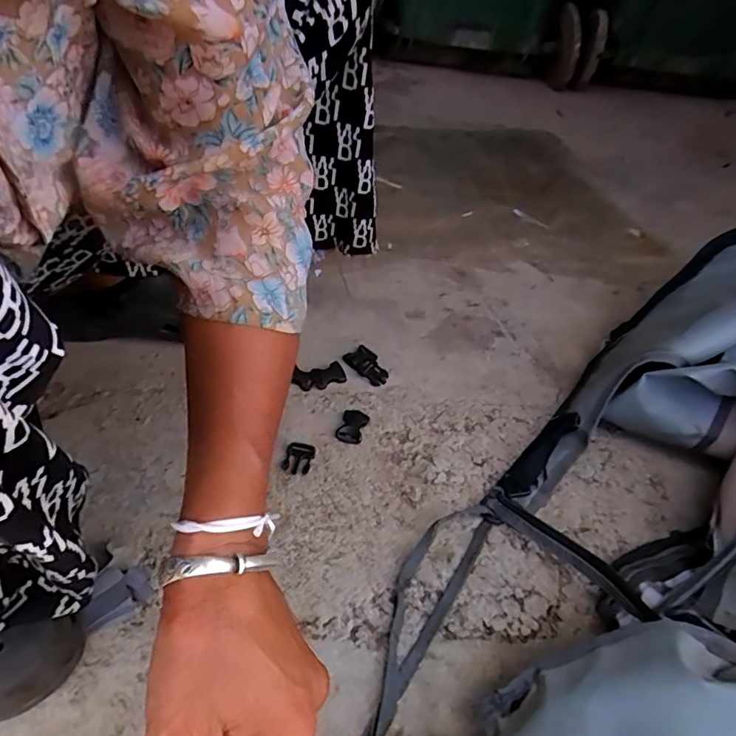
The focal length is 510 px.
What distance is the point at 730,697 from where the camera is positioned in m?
0.257

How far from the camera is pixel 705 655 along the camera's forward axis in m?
0.299

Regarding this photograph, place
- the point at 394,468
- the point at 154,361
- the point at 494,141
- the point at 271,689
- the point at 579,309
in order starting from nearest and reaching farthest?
the point at 271,689
the point at 394,468
the point at 154,361
the point at 579,309
the point at 494,141

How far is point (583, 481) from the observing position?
1.638 ft

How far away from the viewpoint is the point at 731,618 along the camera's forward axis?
1.122 feet

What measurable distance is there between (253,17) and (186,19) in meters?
0.033

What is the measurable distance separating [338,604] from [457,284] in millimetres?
445

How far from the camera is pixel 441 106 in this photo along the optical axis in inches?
46.76

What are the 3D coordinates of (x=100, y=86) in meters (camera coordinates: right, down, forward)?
(-0.140, -0.147, 0.265)

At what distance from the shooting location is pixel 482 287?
696mm

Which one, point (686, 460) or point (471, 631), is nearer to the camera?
point (471, 631)

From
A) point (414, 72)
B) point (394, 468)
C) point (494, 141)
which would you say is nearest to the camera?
point (394, 468)

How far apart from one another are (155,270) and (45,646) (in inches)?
13.12

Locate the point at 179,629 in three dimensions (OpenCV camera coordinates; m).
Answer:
(-0.078, 0.108, 0.209)

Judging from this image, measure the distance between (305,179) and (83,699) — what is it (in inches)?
14.96

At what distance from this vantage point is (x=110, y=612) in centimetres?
37.3

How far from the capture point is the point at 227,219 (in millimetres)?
288

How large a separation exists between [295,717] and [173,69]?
0.296m

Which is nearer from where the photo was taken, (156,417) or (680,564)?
(680,564)

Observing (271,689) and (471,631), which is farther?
(471,631)

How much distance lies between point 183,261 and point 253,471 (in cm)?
12.1

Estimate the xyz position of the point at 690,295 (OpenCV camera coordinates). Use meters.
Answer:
(0.374, -0.084, 0.586)

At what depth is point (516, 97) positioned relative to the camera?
4.021 feet
